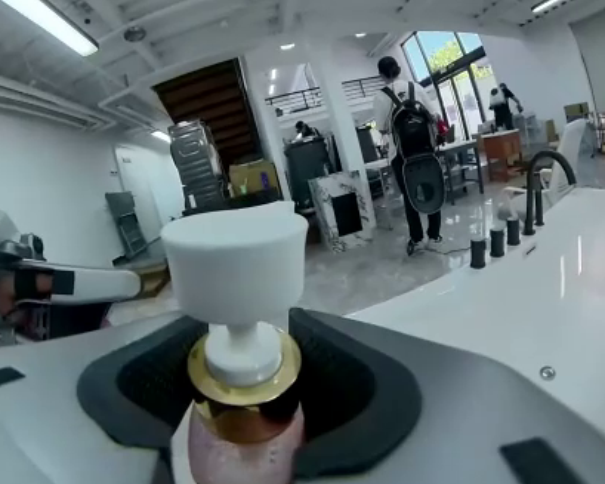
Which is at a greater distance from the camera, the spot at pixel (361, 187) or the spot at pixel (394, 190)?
I think the spot at pixel (394, 190).
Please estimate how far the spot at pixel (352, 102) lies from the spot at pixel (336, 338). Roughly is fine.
Just about 8.8 m.
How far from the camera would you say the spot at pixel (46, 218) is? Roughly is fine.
Close to 1.5 m.
